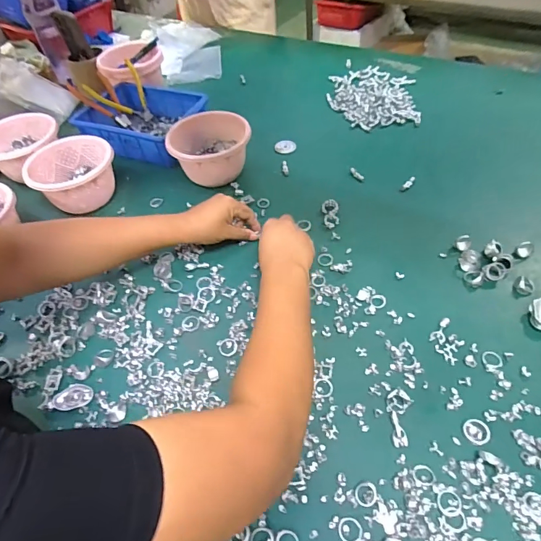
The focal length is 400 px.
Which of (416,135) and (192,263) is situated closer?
(192,263)

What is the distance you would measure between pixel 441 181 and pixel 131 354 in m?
0.574

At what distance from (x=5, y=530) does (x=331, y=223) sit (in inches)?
22.03

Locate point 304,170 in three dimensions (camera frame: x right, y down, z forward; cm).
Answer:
(6.4, -18.8, 75.8)

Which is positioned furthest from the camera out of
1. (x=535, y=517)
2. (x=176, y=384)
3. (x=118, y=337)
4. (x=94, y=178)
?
(x=94, y=178)

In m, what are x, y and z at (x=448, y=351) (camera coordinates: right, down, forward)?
(0.222, 0.100, 0.500)

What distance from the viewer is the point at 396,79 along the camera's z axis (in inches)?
36.49

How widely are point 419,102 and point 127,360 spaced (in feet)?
2.554

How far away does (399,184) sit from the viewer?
2.318 ft

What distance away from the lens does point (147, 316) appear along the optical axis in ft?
1.866

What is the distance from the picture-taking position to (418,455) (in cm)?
42.7

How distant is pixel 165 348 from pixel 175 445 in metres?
0.283

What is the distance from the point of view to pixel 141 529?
0.750 ft

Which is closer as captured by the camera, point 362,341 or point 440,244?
point 362,341

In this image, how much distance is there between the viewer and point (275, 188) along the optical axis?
28.91 inches

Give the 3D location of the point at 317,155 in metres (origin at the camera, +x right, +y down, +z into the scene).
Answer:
(0.091, -0.223, 0.781)

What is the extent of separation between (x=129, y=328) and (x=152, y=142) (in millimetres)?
402

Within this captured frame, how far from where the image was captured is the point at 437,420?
451 millimetres

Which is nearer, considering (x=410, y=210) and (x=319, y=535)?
(x=319, y=535)

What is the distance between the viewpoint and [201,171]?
0.697 meters

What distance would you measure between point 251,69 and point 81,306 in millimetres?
761

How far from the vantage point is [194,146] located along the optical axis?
76.5cm

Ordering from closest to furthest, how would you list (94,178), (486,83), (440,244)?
1. (440,244)
2. (94,178)
3. (486,83)
